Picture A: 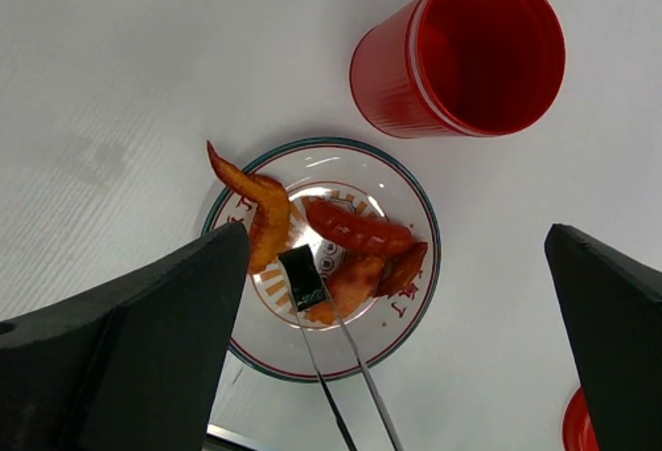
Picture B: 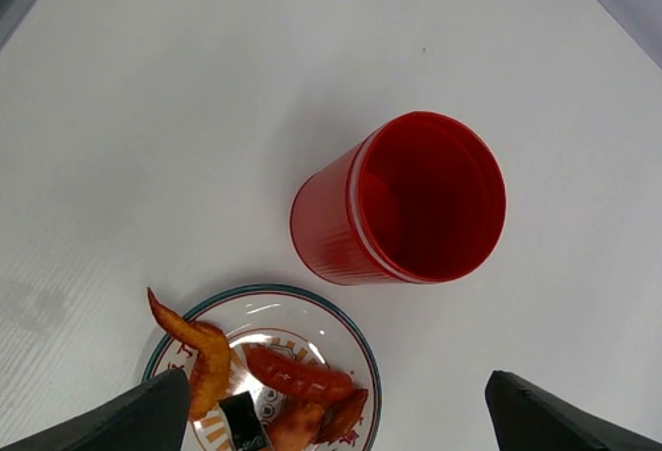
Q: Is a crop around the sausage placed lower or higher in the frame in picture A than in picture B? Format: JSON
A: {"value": "higher"}
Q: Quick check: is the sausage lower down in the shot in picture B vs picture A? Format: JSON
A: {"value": "yes"}
